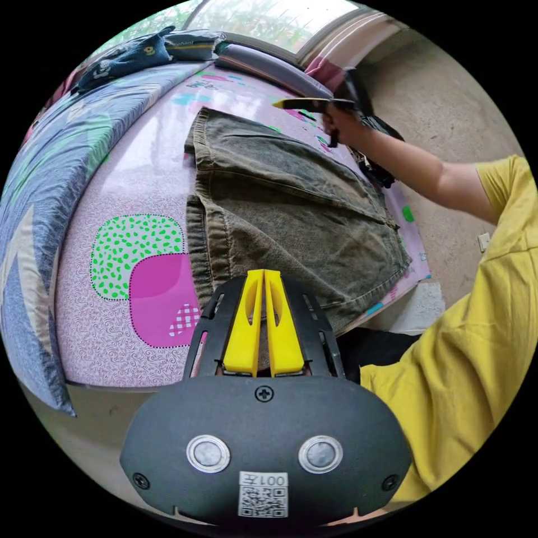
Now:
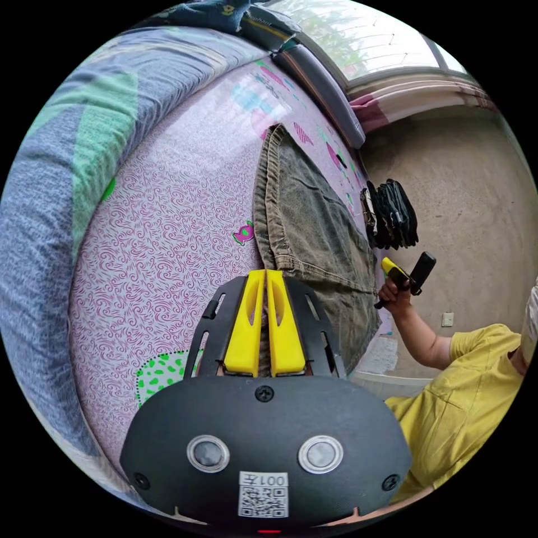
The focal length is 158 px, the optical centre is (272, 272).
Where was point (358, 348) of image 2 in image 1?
[379, 278]
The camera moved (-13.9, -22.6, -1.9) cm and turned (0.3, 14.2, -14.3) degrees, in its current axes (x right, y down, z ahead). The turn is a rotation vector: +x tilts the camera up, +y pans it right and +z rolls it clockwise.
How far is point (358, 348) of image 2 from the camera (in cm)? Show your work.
In image 1: (379, 278)
Lens distortion: too large to triangulate
Depth by eye ≈ 55.4 cm
